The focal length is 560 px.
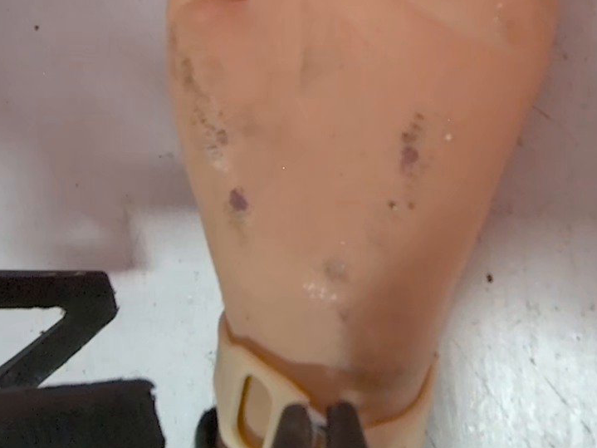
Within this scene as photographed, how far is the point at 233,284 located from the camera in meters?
0.124

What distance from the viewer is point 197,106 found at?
11.7 cm

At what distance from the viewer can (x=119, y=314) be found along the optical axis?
0.215m

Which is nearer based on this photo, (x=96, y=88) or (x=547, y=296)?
(x=547, y=296)

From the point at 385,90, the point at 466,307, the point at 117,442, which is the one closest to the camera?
the point at 385,90

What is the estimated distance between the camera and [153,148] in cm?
19.0

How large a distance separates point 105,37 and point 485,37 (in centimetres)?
14.1

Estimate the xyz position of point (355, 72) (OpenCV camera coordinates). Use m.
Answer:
(0.011, -0.028, 0.106)

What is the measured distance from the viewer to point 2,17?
8.61 inches

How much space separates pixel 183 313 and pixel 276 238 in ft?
0.302

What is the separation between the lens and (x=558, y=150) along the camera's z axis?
0.410 feet

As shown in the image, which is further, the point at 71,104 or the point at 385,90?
the point at 71,104

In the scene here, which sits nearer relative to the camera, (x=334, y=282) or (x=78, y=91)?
(x=334, y=282)

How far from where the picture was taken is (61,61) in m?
0.205

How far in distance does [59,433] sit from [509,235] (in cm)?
10.5

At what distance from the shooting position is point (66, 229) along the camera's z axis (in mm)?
220

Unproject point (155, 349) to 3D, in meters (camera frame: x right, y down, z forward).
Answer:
(-0.049, 0.038, 0.209)

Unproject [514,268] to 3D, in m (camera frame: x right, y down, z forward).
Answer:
(0.053, 0.009, 0.138)

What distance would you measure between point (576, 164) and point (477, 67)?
41 mm

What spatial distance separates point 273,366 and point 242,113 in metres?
0.050

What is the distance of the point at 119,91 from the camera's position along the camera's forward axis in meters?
0.192

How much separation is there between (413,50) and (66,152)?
15.5cm

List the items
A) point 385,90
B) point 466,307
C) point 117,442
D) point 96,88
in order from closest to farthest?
point 385,90
point 117,442
point 466,307
point 96,88
